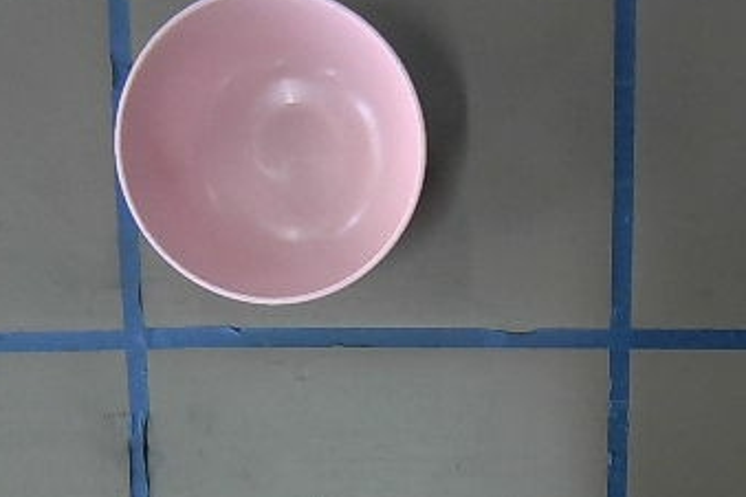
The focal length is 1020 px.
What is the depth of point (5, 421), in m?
0.514
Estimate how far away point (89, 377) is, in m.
0.509
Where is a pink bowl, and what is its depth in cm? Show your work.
Position in the image: (271, 141)
Edge pixels: (117, 145), (425, 145)
Span in pixels = 425 - 117 = 308 px
Actual span ~ 13.4 cm
Distance = focal length * actual span / span in pixels = 1020 * 13.4 / 308 = 44.4 cm
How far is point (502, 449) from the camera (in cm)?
50.5
